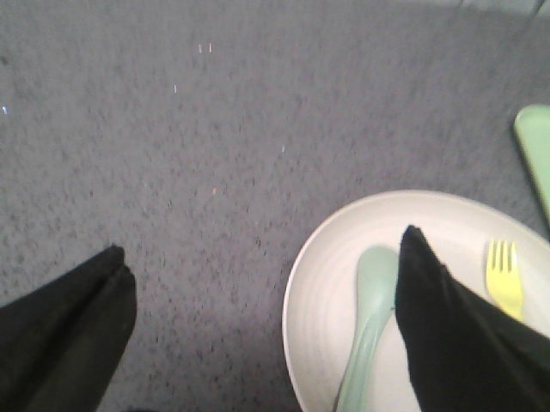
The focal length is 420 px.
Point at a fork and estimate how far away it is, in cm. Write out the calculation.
Location: (503, 281)
Edges: (487, 283), (519, 278)
Span in pixels = sqrt((519 - 487)**2 + (283 - 278)**2) = 32 px
Actual span ~ 2.4 cm
Depth = focal length * actual span / span in pixels = 420 * 2.4 / 32 = 31.5 cm
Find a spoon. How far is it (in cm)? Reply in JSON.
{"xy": [376, 266], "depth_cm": 31.2}
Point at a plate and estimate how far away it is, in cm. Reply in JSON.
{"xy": [459, 227], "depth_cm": 33.8}
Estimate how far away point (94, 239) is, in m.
0.33
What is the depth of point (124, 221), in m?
0.34
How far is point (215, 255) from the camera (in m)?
0.33
